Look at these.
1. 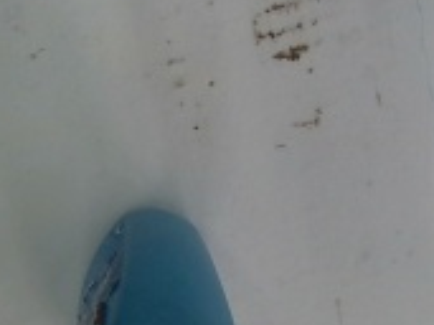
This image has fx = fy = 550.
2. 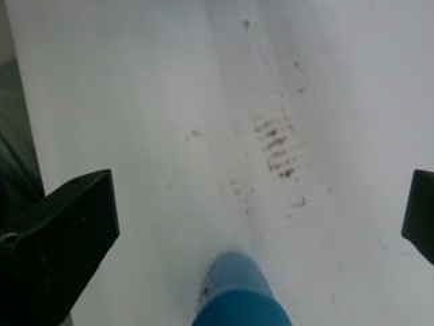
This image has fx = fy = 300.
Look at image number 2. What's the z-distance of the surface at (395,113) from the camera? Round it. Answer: Roughly 12 inches.
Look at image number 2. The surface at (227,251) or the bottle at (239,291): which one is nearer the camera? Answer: It's the bottle at (239,291).
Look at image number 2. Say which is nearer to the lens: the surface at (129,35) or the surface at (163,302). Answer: the surface at (163,302)
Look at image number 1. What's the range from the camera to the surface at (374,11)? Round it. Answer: Roughly 11 inches.
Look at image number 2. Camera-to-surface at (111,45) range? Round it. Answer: That's 13 inches.
